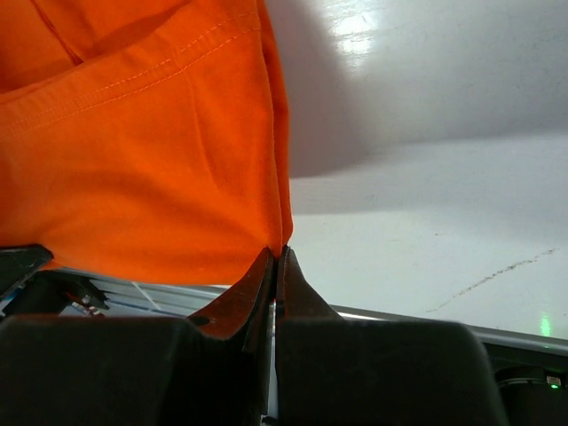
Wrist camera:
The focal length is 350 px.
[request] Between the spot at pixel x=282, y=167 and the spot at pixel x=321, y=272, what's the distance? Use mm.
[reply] 120 mm.
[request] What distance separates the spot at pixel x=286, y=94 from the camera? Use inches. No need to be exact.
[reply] 6 in.
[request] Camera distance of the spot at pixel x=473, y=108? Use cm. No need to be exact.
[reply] 14 cm.
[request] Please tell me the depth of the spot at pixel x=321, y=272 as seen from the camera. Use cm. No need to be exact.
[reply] 26 cm.
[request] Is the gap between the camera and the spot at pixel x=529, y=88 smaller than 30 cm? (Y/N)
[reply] Y.
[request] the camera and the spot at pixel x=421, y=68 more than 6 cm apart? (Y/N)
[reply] Y.
